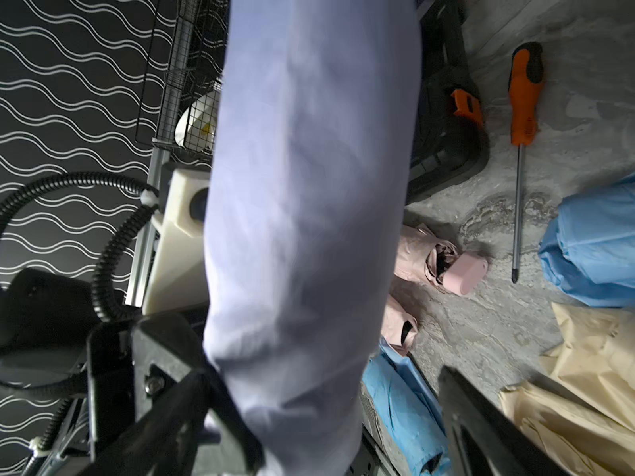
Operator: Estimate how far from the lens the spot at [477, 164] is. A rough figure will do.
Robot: It's roughly 13 in from the lens.
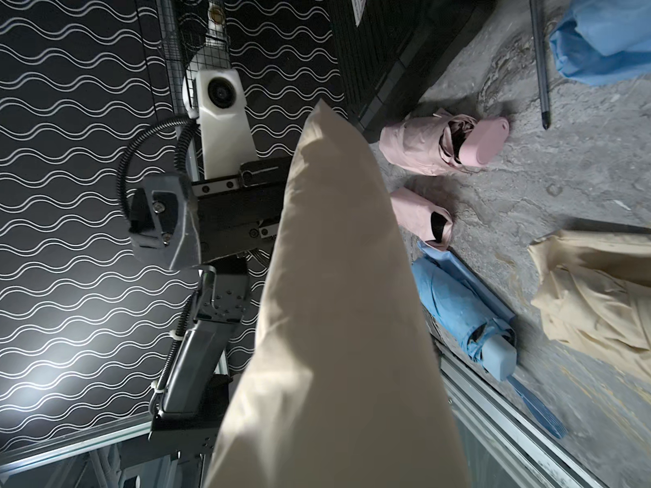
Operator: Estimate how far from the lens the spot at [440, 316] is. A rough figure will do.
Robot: It's roughly 14 in from the lens.
